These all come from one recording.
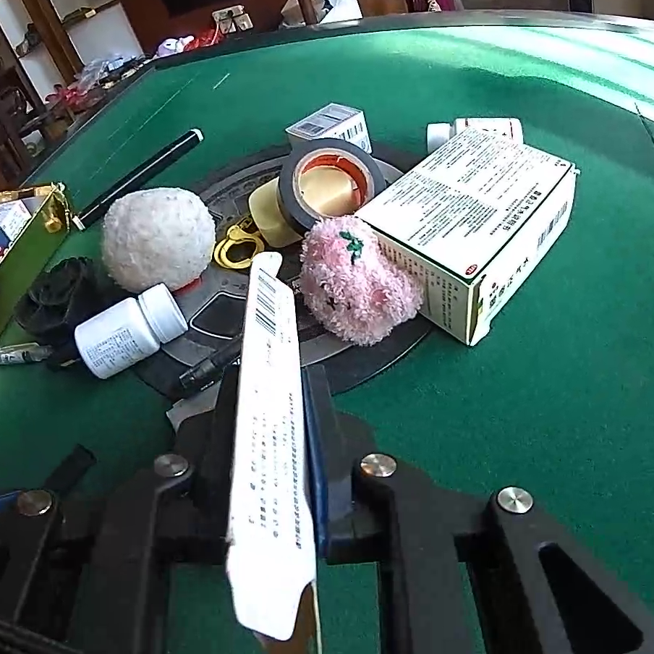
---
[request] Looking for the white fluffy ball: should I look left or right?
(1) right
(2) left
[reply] (2)
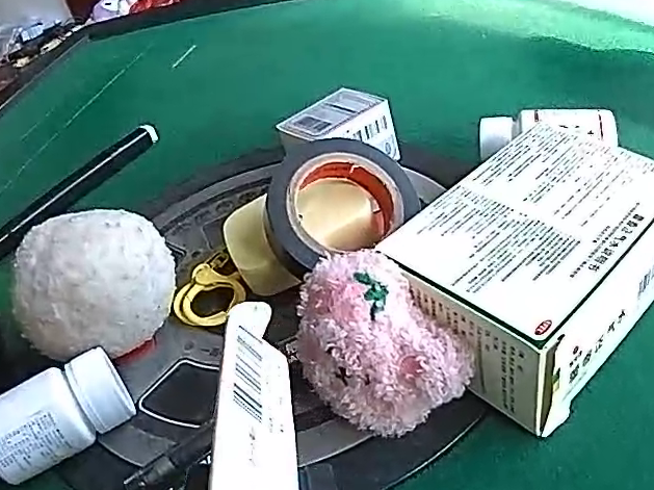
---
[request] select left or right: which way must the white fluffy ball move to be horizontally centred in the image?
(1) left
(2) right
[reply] (2)
